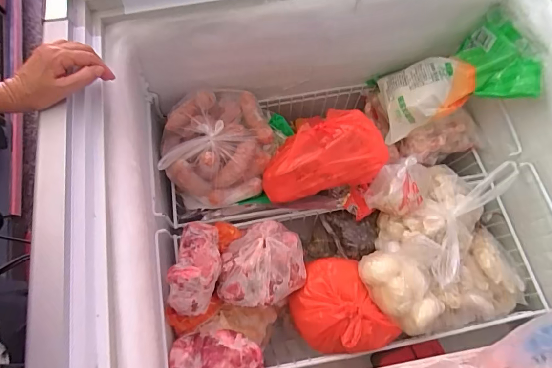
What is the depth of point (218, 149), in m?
0.70
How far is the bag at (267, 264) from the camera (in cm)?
67.2
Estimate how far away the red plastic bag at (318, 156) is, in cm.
69.4
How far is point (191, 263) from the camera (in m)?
0.61
